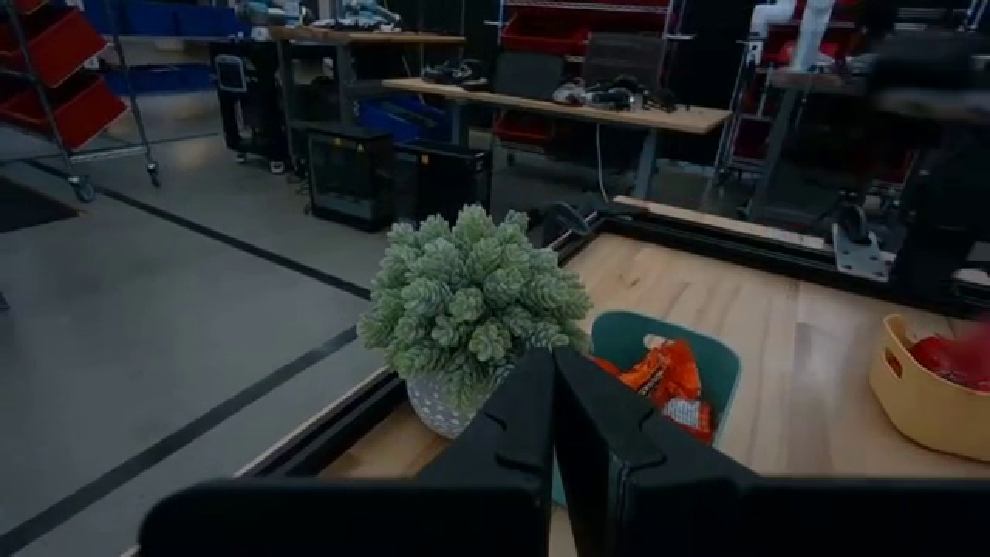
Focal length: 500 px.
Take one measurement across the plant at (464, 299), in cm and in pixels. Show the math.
True size ~ 12.3 cm
Opposite edges: (377, 347), (552, 252)
Size in pixels = sqrt((552 - 377)**2 + (347 - 252)**2) = 199 px
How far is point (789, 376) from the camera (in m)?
0.424
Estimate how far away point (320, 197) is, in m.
3.033
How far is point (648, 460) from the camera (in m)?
0.060
